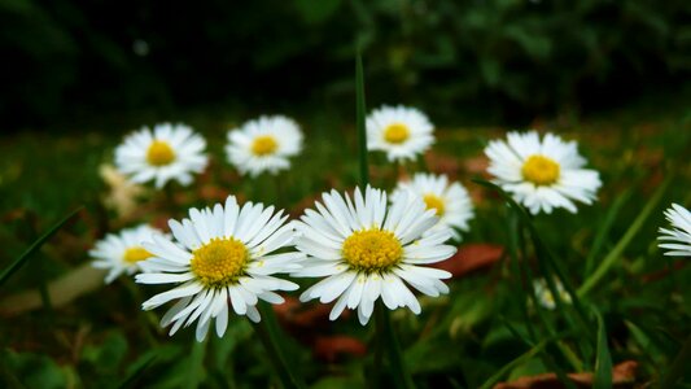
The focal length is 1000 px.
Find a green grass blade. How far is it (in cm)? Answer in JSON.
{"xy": [545, 259], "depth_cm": 15.9}
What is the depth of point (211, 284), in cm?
14.0
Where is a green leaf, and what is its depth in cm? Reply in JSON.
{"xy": [361, 121], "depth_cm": 15.7}
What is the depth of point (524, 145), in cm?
18.8
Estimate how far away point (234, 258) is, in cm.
14.2
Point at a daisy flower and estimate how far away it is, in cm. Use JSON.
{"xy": [221, 265], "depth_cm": 14.1}
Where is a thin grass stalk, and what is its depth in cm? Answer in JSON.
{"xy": [624, 241], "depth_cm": 18.4}
